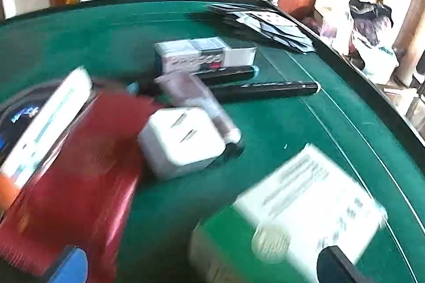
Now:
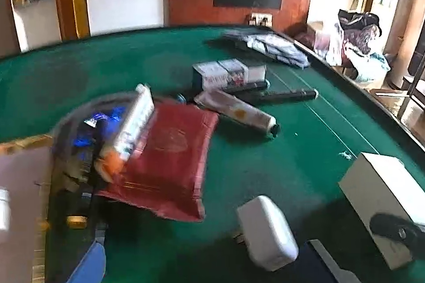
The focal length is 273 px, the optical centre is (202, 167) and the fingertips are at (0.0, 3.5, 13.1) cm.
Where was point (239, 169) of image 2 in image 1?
[189, 201]
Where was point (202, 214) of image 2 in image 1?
out of view
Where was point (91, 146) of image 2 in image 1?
[1, 155]
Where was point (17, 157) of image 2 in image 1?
out of view
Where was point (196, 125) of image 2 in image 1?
[134, 130]
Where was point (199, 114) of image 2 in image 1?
[144, 112]
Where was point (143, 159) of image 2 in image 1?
[47, 185]
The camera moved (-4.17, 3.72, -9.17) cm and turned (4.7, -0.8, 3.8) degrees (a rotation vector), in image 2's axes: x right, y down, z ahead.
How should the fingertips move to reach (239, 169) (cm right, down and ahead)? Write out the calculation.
In image 1: (189, 201)
Lens distortion: small
With the camera's turn undone = (189, 201) rotated by (-4.7, 0.8, -3.8) degrees = (196, 225)
Shift in y = 225 − 169 = 56 px
Pixels from centre = 225 − 167 = 58 px
Depth = (focal length × move down − pixels from centre × move ahead) ÷ shift = (273 × 3.72 − 58 × (-9.17)) ÷ 56 = (1015.56 − (-531.86)) ÷ 56 = 1547.42 ÷ 56 = 27.6 cm
Right of the camera = (x − centre x) × depth ÷ focal length = (239 − 202) × 27.6 ÷ 273 = 3.7 cm
Down from the camera = (y − centre y) × depth ÷ focal length = (169 − 167) × 27.6 ÷ 273 = 0.2 cm
Offset = (right, down, depth) − fingertips = (3.7, 0.2, 27.6) − (0.0, 3.5, 13.1) = (3.7, -3.3, 14.5) cm
Is that point where the fingertips would close? no
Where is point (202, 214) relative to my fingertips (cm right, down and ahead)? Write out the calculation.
In image 1: out of view, so can't triangulate
Estimated depth ≈ 21.7 cm
Right of the camera = (x − centre x) × depth ÷ focal length = (202 − 202) × 21.7 ÷ 273 = 0.0 cm
Down from the camera = (y − centre y) × depth ÷ focal length = (214 − 167) × 21.7 ÷ 273 = 3.7 cm
Offset = (right, down, depth) − fingertips = (0.0, 3.7, 21.7) − (0.0, 3.5, 13.1) = (0.0, 0.2, 8.6) cm
Is that point where the fingertips would close? no
